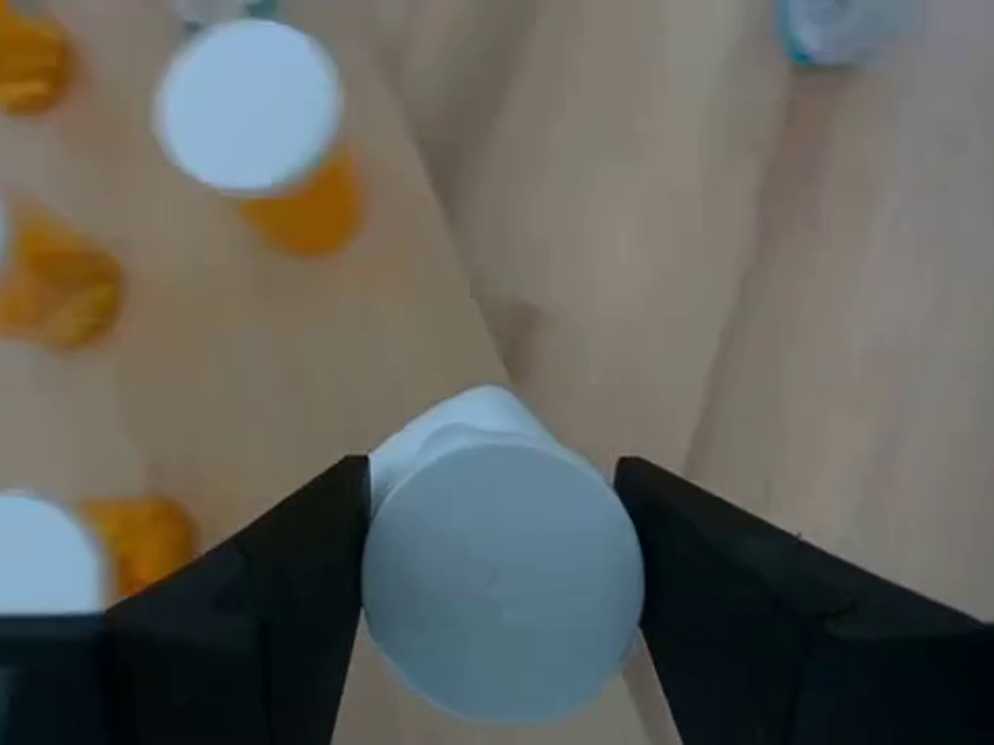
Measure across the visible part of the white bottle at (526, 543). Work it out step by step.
Physical size ≈ 3.6 cm
Endpoints: (381, 647), (608, 485)
Size in pixels = √((608 − 381)² + (647 − 485)²) = 279 px
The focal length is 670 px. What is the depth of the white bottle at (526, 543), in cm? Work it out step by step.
Distance = focal length × physical size ÷ size in pixels = 670 × 3.6 ÷ 279 = 8.6 cm
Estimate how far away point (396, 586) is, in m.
0.09
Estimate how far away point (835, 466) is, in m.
0.26
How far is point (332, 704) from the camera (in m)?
0.08
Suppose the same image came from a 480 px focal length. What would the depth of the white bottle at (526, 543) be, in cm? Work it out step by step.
Distance = focal length × physical size ÷ size in pixels = 480 × 3.6 ÷ 279 = 6.2 cm
